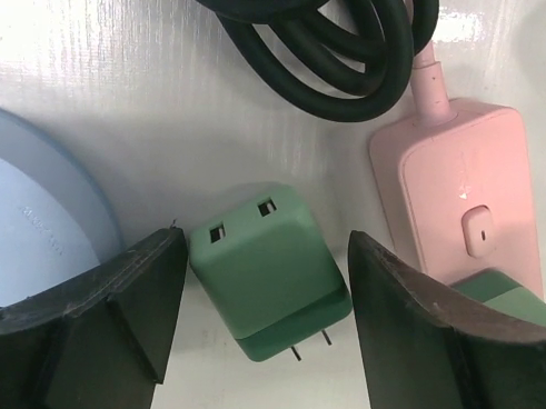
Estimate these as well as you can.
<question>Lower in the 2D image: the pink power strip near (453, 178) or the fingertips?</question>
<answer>the fingertips</answer>
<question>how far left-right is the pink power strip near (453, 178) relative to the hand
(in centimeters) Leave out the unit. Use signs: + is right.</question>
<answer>5.8</answer>
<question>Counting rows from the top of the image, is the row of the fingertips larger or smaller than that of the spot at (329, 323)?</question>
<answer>smaller</answer>
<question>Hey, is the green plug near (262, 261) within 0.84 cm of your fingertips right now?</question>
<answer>no</answer>
